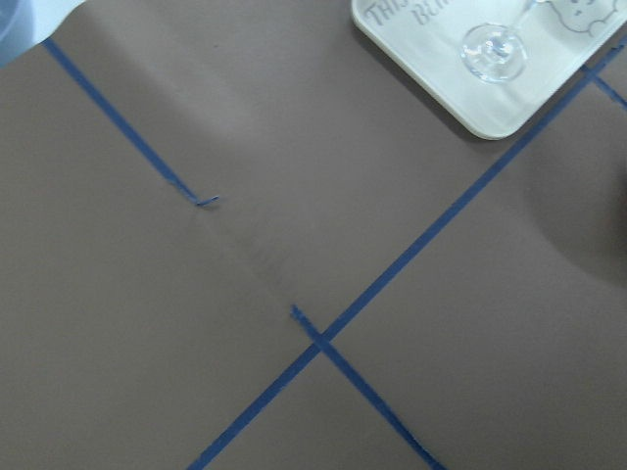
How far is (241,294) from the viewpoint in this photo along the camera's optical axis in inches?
15.73

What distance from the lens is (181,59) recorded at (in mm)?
451

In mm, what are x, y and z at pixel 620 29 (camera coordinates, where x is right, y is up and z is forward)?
(344, 233, 506)

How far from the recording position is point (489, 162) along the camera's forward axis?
452mm

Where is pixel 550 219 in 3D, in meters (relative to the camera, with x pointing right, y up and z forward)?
(0.229, 0.017, 0.443)

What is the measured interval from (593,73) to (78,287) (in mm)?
556

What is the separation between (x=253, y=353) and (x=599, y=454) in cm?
31.2

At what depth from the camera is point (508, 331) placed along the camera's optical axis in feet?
1.353

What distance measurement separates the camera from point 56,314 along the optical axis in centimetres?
38.2

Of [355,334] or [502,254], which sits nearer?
[355,334]

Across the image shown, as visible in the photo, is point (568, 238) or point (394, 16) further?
point (394, 16)

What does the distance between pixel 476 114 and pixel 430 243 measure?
148 mm

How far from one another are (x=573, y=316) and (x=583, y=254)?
6.3cm

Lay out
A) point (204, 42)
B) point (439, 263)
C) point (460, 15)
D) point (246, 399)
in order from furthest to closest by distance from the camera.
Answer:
point (460, 15) → point (204, 42) → point (439, 263) → point (246, 399)

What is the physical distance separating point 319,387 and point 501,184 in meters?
0.260

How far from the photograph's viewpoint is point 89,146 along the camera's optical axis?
1.380ft

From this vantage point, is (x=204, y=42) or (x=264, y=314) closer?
(x=264, y=314)

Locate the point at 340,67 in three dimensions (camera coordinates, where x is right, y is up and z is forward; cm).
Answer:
(2.7, 17.4, 46.4)

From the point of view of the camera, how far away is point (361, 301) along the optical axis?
0.408 meters

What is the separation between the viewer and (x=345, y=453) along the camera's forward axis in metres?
0.375

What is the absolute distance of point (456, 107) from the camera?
46.3cm

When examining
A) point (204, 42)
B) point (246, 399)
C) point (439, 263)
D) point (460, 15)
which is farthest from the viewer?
point (460, 15)

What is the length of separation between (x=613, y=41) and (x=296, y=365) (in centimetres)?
49.0
